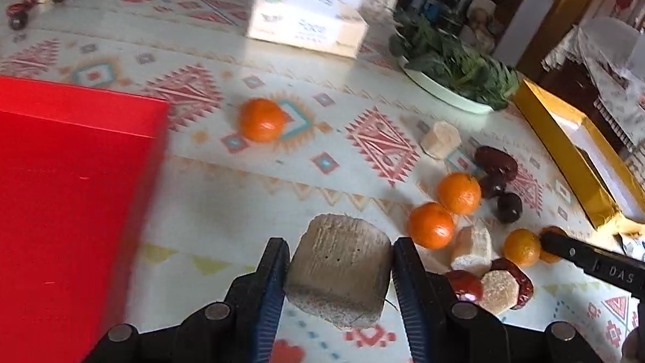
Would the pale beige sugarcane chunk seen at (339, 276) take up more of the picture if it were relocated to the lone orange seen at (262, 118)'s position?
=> No
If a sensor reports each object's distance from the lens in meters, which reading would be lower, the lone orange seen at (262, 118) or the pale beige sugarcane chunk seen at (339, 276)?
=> The pale beige sugarcane chunk
